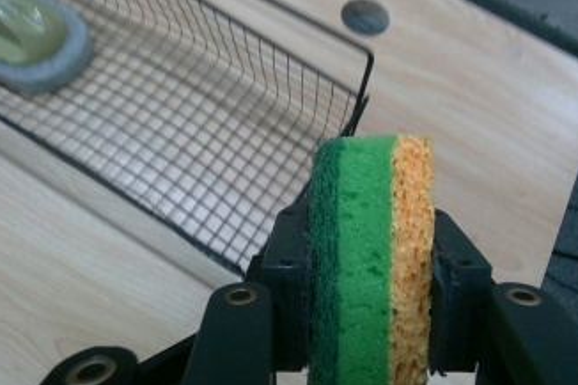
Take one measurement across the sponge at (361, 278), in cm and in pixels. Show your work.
Physical size ~ 2.4 cm
Opposite edges: (314, 278), (429, 279)
Size in the image = sqrt((429 - 314)**2 + (279 - 278)**2) = 115 px
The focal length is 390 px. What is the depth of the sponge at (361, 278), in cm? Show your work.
Distance = focal length * physical size / size in the image = 390 * 2.4 / 115 = 8.1 cm
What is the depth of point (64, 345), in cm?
25.9
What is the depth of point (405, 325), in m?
0.079
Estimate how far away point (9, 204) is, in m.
0.284
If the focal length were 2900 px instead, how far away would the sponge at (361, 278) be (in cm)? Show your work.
Distance = focal length * physical size / size in the image = 2900 * 2.4 / 115 = 60.5 cm
